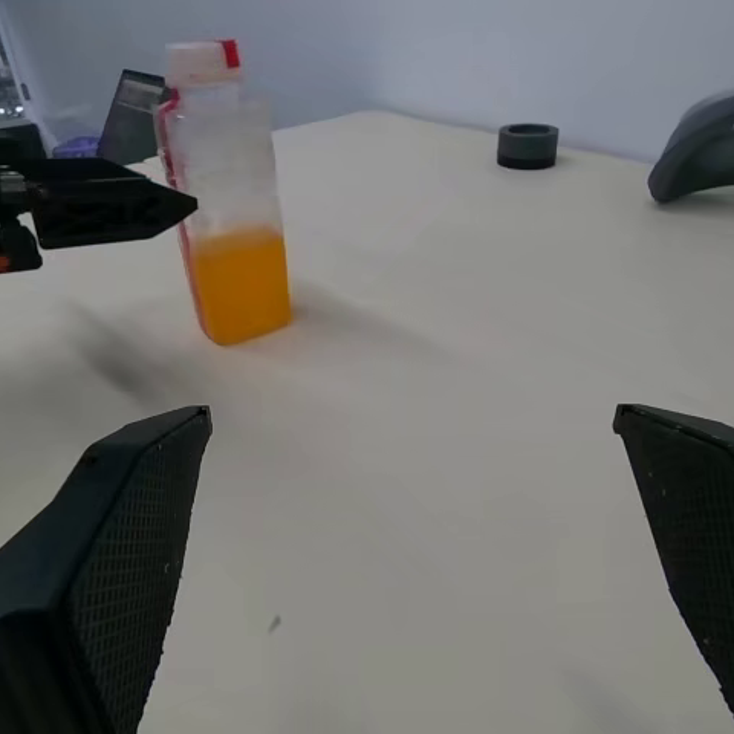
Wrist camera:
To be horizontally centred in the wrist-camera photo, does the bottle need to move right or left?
right
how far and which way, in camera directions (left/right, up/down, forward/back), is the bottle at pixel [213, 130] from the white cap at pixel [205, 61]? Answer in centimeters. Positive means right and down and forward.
[0.1, 2.8, 1.4]
